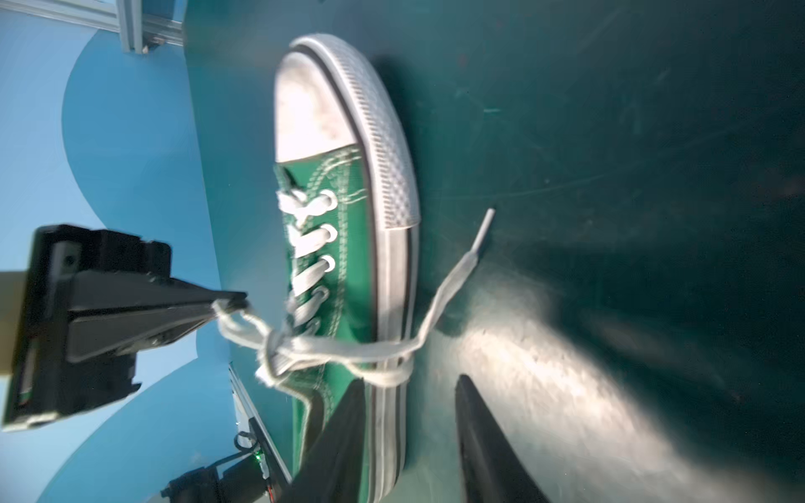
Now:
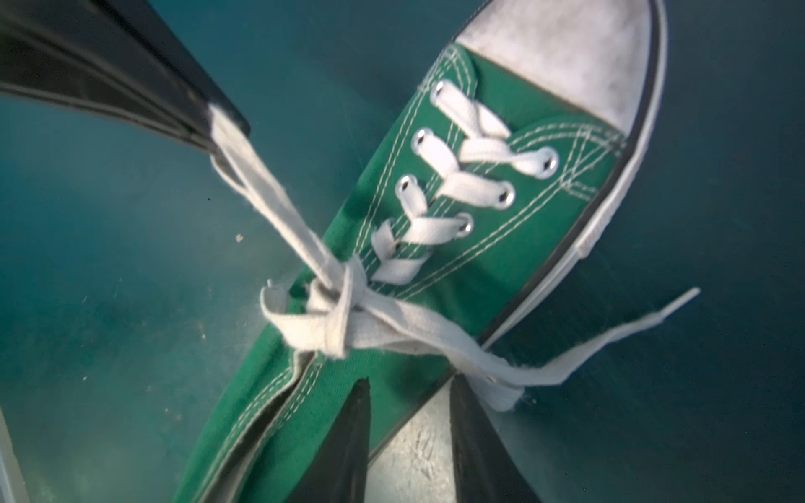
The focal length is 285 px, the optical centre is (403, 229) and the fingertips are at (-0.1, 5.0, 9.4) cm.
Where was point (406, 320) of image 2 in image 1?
[294, 349]
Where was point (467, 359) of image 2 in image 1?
[333, 358]
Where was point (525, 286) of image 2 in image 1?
[371, 278]
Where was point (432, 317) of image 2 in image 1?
[307, 341]
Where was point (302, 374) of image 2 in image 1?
[315, 395]
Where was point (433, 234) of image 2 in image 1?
[306, 282]
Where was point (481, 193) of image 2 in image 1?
[315, 240]
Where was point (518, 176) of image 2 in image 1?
[324, 217]
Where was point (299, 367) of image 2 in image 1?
[308, 400]
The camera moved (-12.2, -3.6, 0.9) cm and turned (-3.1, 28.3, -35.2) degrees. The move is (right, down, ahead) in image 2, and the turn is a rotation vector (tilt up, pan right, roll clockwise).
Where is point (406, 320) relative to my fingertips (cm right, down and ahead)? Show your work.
In image 1: (294, 349)
Lens distortion: small
Corrected for the turn = (294, 349) rotated by (3.1, -28.3, 35.2) degrees = (3, 206)
Disparity in x = 3 - 406 = -403 px
Pixels from centre = 3 - 403 = -400 px
Depth = (focal length × move right - pixels from centre × move ahead) / disparity = (285 × (-12.2) - (-400) × 0.9) / (-403) = (-3477 - (-360)) / (-403) = -3117 / (-403) = 7.7 cm
Right of the camera ≈ 0.1 cm
Down from the camera ≈ 2.3 cm
Offset = (right, down, depth) - fingertips = (0.1, 2.3, 7.7) - (-0.1, 5.0, 9.4) = (0.2, -2.7, -1.7) cm
Between the fingers? no
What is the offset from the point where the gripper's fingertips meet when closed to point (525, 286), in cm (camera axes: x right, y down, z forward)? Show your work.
In image 1: (371, 278)
Lens distortion: small
Corrected for the turn = (371, 278) rotated by (3.1, -28.3, 35.2) degrees = (192, 190)
Disparity in x = 192 - 525 = -333 px
Pixels from centre = 192 - 403 = -211 px
Depth = (focal length × move right - pixels from centre × move ahead) / disparity = (285 × (-12.2) - (-211) × 0.9) / (-333) = (-3477 - (-189.9)) / (-333) = -3287.1 / (-333) = 9.9 cm
Right of the camera ≈ 4.2 cm
Down from the camera ≈ 1.8 cm
Offset = (right, down, depth) - fingertips = (4.2, 1.8, 9.9) - (-0.1, 5.0, 9.4) = (4.3, -3.2, 0.5) cm
Between the fingers? no
